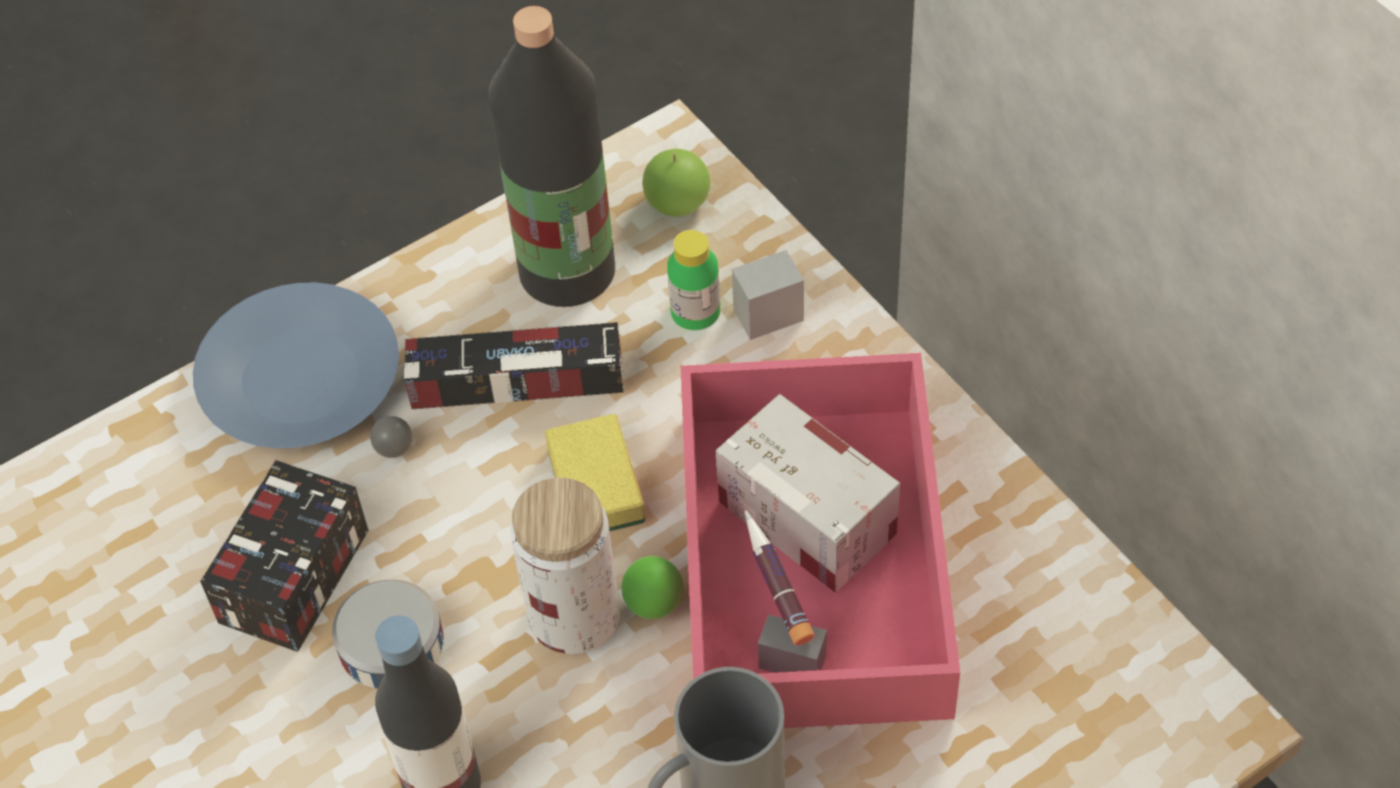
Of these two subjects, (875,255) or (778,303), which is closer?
(778,303)

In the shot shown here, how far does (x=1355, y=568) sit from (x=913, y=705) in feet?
1.989

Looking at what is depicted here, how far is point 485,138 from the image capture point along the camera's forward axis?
3.049 m

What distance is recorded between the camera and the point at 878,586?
5.792 ft

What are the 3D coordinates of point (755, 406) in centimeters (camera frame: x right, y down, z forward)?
(4.7, 1.1, 185.1)

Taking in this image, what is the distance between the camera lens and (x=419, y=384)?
6.105 ft

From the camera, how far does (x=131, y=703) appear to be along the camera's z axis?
173.2cm

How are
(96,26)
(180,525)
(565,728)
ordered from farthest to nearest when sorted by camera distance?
(96,26)
(180,525)
(565,728)

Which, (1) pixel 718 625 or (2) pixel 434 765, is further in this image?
(1) pixel 718 625

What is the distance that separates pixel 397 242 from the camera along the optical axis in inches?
115.91

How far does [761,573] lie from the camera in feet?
5.829

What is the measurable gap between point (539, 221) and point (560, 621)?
1.187ft

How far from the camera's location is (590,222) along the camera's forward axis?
1874mm

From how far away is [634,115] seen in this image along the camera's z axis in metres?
3.064

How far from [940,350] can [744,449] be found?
2.924 ft

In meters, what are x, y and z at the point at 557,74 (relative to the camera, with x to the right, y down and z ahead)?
(-0.114, -0.255, 1.747)

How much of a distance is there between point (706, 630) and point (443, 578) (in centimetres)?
22.2
